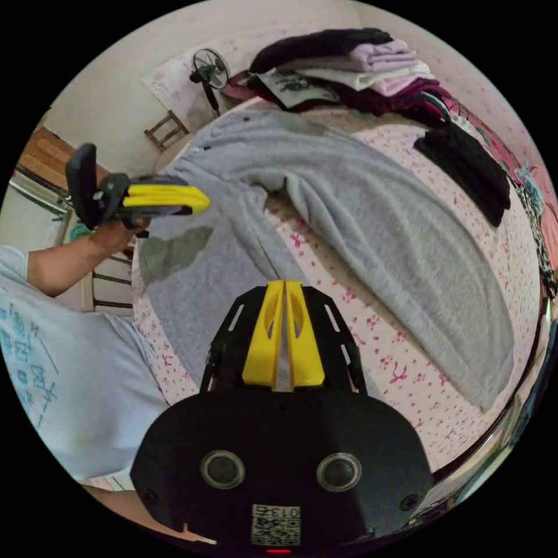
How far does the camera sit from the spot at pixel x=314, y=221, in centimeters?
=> 22.3 cm
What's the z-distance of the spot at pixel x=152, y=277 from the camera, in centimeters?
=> 30.0 cm
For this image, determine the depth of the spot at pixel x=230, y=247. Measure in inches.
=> 10.1 in
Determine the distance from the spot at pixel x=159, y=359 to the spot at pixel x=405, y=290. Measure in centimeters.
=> 47.4 cm
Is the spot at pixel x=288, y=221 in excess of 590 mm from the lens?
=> no
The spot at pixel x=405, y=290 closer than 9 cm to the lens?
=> no
